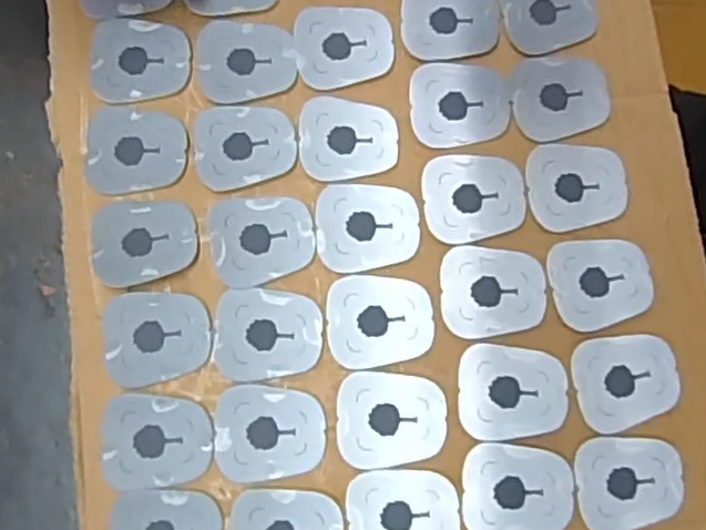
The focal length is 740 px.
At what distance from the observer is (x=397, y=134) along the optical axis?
286 millimetres

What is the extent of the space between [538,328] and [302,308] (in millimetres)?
87

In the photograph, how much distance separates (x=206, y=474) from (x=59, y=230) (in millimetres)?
109

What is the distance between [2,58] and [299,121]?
0.122 metres

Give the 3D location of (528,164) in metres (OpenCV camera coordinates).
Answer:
(0.067, -0.039, 0.287)

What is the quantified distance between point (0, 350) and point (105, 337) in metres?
0.042

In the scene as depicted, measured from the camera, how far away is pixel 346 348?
267mm

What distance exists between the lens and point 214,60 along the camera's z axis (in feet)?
0.941

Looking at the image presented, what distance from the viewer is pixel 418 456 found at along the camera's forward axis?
0.862ft

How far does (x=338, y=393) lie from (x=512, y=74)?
14.3 cm

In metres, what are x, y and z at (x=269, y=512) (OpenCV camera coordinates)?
(-0.029, 0.087, 0.256)

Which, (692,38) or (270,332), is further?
(692,38)

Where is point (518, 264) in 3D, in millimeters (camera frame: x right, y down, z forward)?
(62, 0, 278)

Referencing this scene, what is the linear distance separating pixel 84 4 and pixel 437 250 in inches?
6.65

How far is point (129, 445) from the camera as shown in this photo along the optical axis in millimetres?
258

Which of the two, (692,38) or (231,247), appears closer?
(231,247)

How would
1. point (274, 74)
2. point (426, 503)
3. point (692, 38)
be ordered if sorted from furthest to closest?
1. point (692, 38)
2. point (274, 74)
3. point (426, 503)

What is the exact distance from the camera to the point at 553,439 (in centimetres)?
26.7

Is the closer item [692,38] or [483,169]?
[483,169]

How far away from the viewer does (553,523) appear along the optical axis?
0.262 metres

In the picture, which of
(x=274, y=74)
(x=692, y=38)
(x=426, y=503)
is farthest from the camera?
(x=692, y=38)

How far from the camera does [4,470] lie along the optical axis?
0.860 feet

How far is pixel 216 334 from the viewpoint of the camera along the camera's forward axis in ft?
0.872
